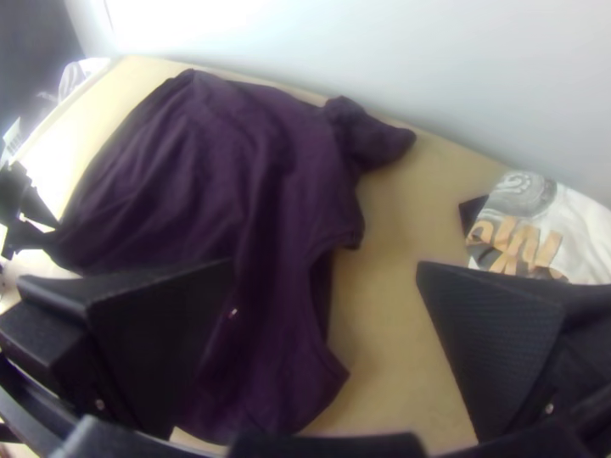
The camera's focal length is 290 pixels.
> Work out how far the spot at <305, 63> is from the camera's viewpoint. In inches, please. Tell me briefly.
Looking through the camera, the spot at <305, 63> is about 22.6 in away.
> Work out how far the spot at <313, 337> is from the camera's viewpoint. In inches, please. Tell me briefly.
Looking through the camera, the spot at <313, 337> is about 11.6 in away.
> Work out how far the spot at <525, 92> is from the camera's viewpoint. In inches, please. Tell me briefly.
Looking through the camera, the spot at <525, 92> is about 14.6 in away.
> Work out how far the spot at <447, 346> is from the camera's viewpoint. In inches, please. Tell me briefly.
Looking through the camera, the spot at <447, 346> is about 3.3 in away.
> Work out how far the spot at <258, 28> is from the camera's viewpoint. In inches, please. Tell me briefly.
Looking through the camera, the spot at <258, 28> is about 21.5 in away.
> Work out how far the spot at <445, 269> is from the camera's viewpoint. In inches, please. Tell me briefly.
Looking through the camera, the spot at <445, 269> is about 3.3 in away.
